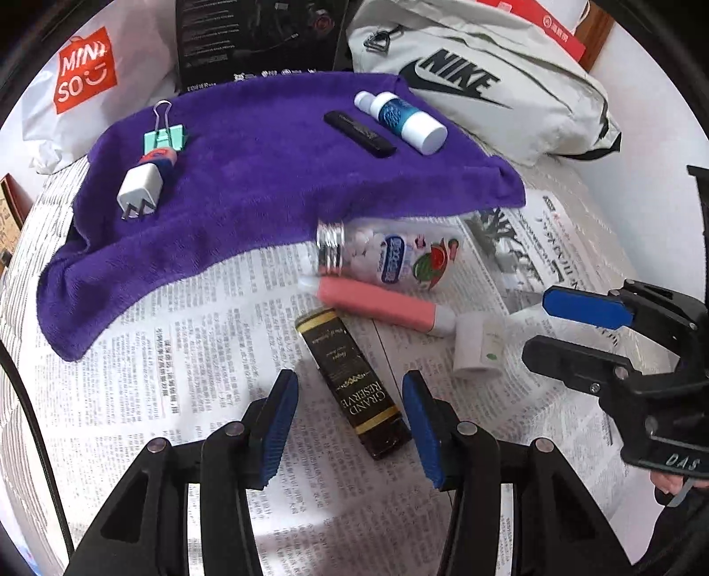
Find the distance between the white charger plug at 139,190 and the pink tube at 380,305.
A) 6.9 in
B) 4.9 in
A

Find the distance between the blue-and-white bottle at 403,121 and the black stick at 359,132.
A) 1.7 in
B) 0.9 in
A

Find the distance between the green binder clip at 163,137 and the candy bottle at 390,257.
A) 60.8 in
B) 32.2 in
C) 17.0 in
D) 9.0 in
D

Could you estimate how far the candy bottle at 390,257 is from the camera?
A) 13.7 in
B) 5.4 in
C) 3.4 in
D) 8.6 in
B

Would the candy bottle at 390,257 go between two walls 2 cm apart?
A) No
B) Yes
A

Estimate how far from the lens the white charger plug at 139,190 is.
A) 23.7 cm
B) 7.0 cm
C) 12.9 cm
C

